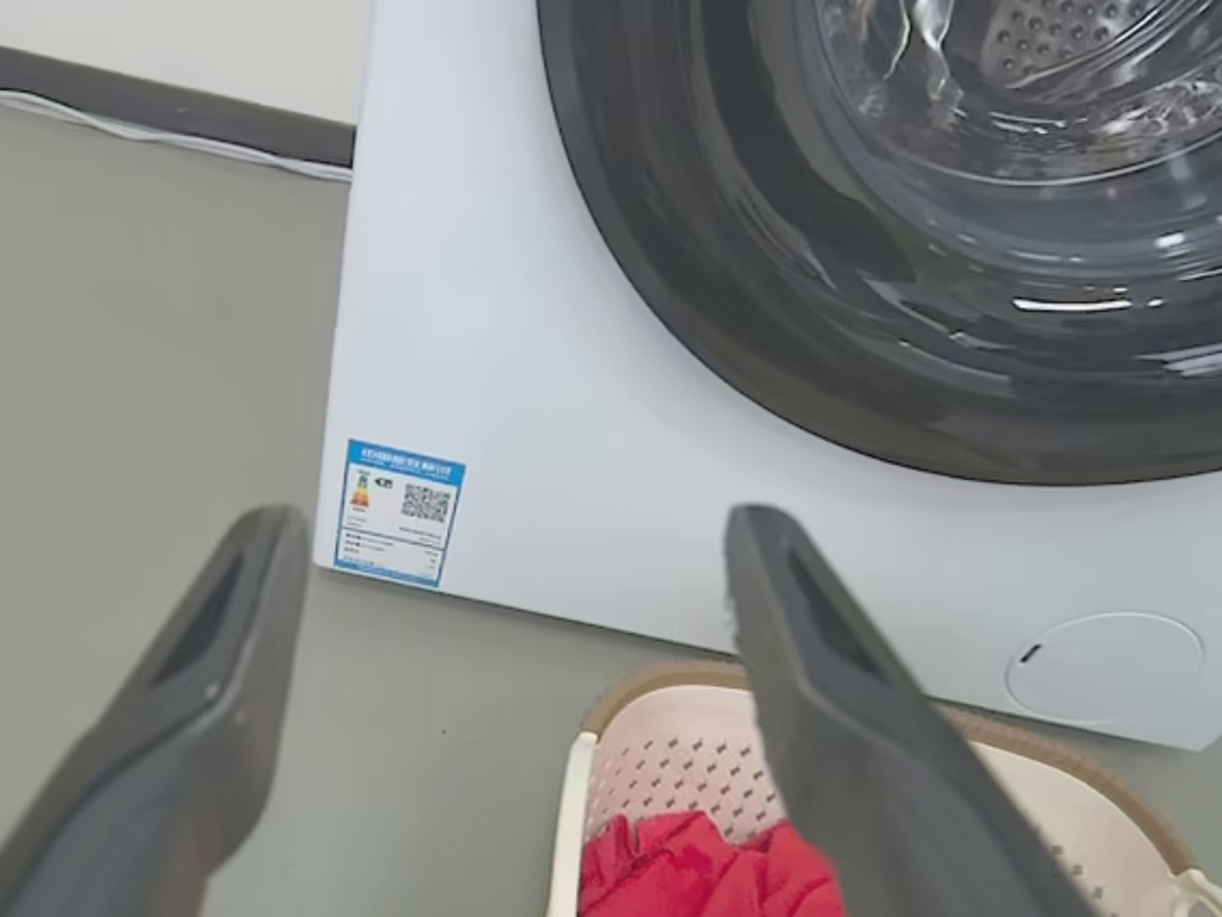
breadth of the blue-edged white label near (x=396, y=513): 0.065 m
spatial distance the basket near (x=665, y=754) to the white washer near (x=1132, y=308): 0.301 m
front-most of the white washer near (x=1132, y=308), the blue-edged white label near (x=396, y=513): The white washer
